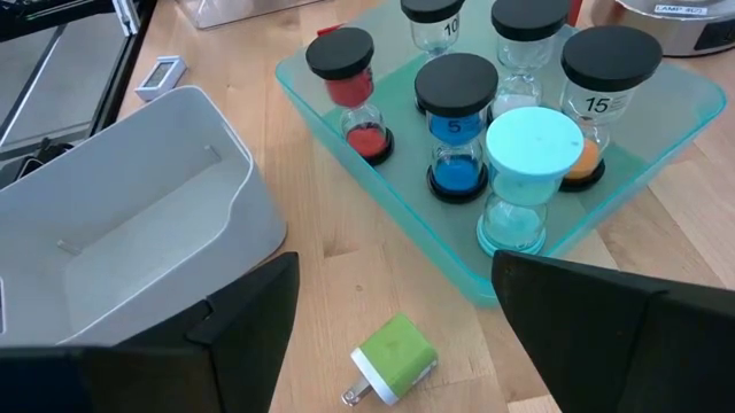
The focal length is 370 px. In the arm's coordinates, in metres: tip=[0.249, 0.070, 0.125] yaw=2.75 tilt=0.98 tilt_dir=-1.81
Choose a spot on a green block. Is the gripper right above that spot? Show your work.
Green block: pixel (396, 356)
Spot straight below the gripper: (431, 356)
Gap right in the image: about -0.018 m
Gap up in the image: about 0.000 m
Image right, in the arm's axes = (cos(yaw), sin(yaw)) = (cos(2.75), sin(2.75)) = (-0.924, 0.382)
Image up, in the arm's axes = (-sin(yaw), cos(yaw)) = (-0.382, -0.924)
Move = gap right * image right + gap up * image up = -0.018 * (-0.924, 0.382) + 0.000 * (-0.382, -0.924) = (0.017, -0.007) m
New position = tip + move = (0.249, 0.070) + (0.017, -0.007) = (0.266, 0.063) m
Length of the move = sqrt(0.017^2 + (-0.007)^2) = 0.018 m
Lined up (within 0.02 m)? 0.018 < 0.02, so yes
